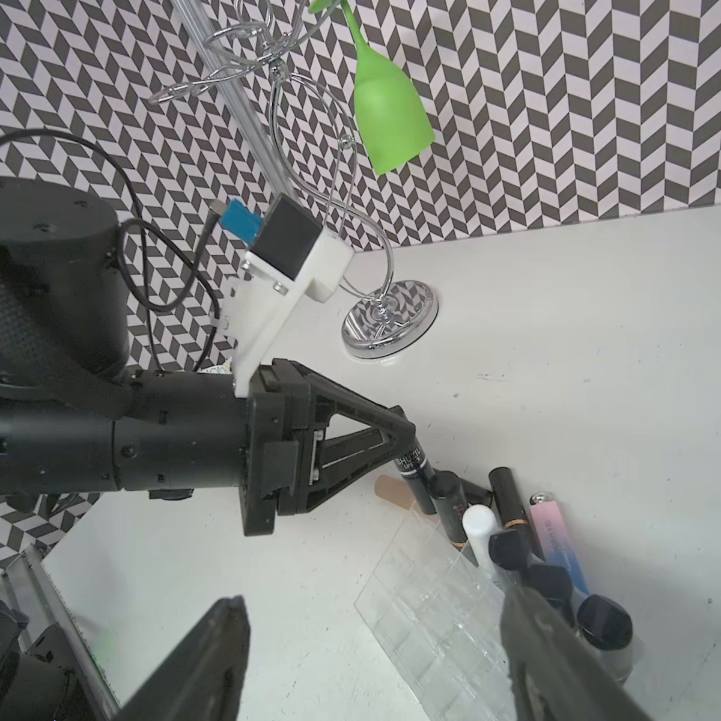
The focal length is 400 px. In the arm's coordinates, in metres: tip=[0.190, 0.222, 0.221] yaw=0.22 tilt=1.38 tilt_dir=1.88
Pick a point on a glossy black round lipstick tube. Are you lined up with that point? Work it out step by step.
Glossy black round lipstick tube: at (420, 468)
Where the gripper would land if lowered vertically: below the picture
Gap right in the picture ~ -0.007 m
Gap up in the picture ~ 0.136 m
Picture right, in the arm's axes = (cos(yaw), sin(yaw)) = (cos(0.22), sin(0.22)) = (0.976, 0.218)
Picture up, in the arm's axes = (-sin(yaw), cos(yaw)) = (-0.218, 0.976)
Move = gap right * picture right + gap up * picture up = -0.007 * (0.976, 0.218) + 0.136 * (-0.218, 0.976) = (-0.036, 0.131) m
Goal = tip + move = (0.190, 0.222) + (-0.036, 0.131) = (0.154, 0.353) m
Distance to move = sqrt((-0.036)**2 + 0.131**2) = 0.136 m
Lined up (within 0.02 m)? 0.136 >= 0.02, so no
